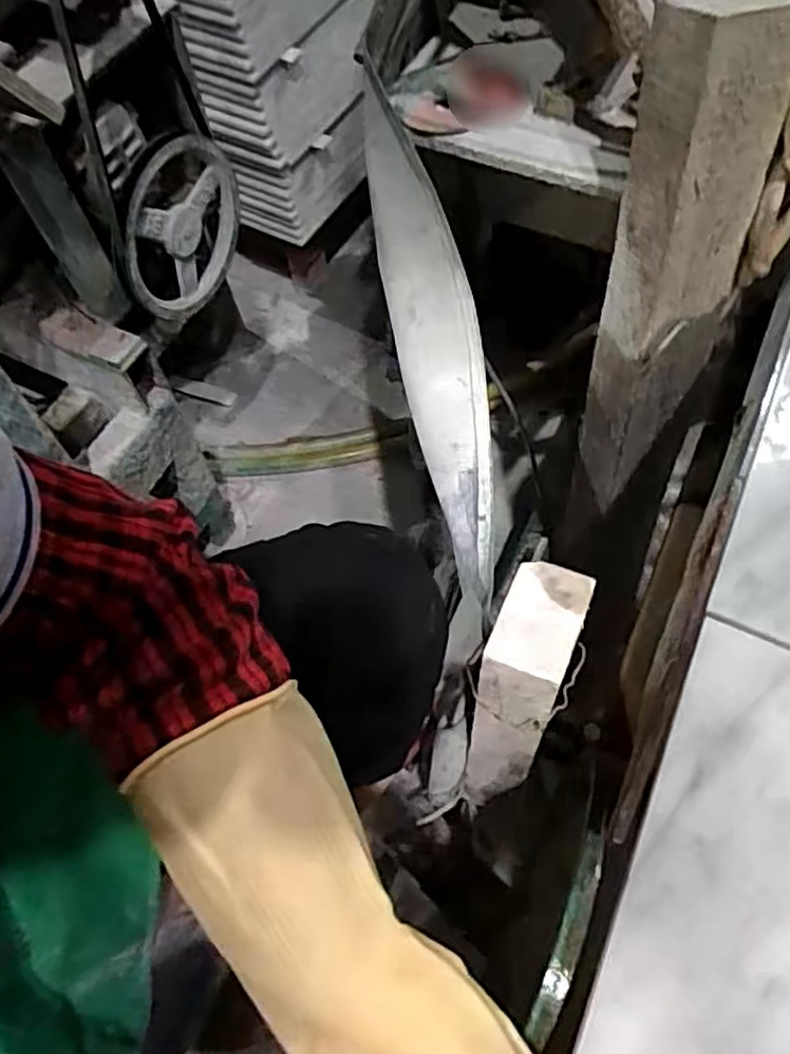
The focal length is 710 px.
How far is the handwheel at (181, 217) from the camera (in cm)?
85.0
